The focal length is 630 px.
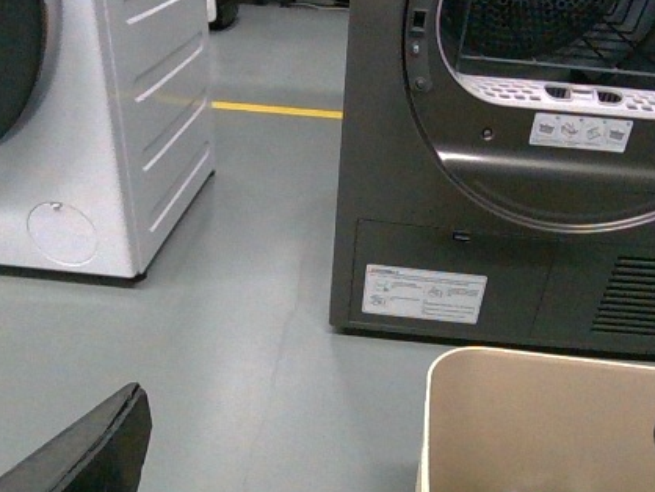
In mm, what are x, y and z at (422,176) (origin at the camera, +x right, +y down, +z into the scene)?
(126, -92, 839)

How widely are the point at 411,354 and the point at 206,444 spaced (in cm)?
34.4

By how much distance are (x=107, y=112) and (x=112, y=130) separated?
28mm

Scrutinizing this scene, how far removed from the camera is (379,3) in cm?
74.7

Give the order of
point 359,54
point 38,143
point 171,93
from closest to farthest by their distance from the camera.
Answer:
point 359,54 → point 38,143 → point 171,93

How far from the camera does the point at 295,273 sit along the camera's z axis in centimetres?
114.0

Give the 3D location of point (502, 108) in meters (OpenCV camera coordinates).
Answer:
(0.218, -0.170, 0.789)

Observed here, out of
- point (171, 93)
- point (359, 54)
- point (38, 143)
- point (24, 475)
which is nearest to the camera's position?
point (24, 475)

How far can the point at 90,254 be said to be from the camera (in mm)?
1047

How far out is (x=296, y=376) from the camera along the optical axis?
2.882 ft

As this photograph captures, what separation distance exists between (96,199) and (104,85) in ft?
0.60

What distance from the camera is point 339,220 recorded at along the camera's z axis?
882 millimetres

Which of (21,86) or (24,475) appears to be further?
(21,86)

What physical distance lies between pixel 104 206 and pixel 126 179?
57 mm

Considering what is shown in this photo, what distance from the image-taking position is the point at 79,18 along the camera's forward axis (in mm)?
872

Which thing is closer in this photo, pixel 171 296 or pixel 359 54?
pixel 359 54

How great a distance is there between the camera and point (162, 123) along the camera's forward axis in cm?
111.3

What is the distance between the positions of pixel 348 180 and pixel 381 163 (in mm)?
51

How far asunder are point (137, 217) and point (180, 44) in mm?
341

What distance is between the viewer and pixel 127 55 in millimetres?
955

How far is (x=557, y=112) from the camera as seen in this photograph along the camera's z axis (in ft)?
2.58

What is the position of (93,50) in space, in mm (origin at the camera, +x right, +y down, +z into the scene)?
(-323, -268, 890)

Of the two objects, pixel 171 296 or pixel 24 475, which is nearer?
pixel 24 475
